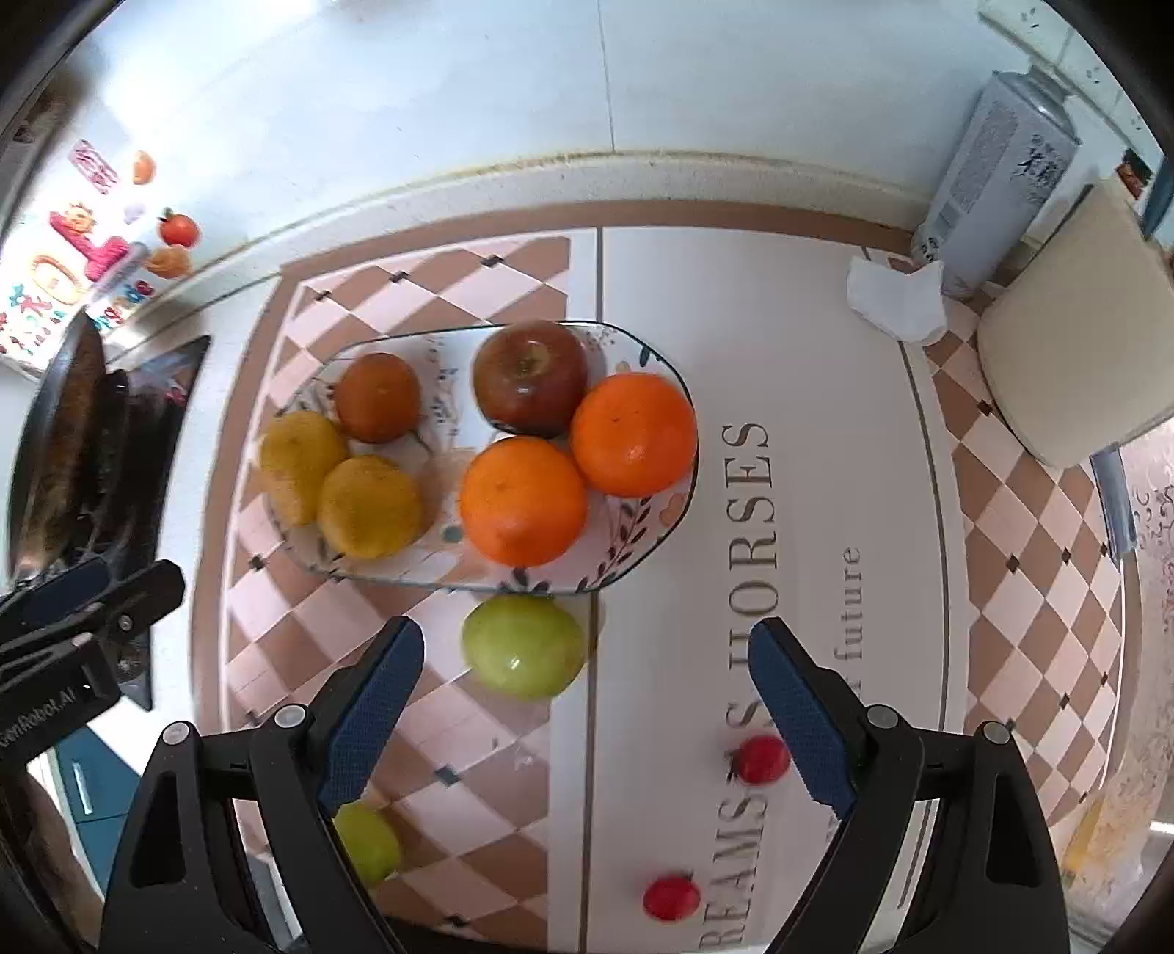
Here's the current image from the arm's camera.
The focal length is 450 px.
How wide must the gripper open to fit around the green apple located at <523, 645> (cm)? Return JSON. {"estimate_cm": 6.0}
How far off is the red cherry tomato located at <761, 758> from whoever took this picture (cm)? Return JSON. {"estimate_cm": 18.7}
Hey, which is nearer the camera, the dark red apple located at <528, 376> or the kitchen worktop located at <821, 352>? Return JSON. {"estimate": "dark red apple"}
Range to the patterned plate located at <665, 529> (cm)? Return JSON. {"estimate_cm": 21.8}
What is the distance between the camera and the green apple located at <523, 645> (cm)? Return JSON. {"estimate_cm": 19.1}
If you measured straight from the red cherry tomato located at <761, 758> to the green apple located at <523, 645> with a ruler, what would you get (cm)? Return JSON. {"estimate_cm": 13.3}
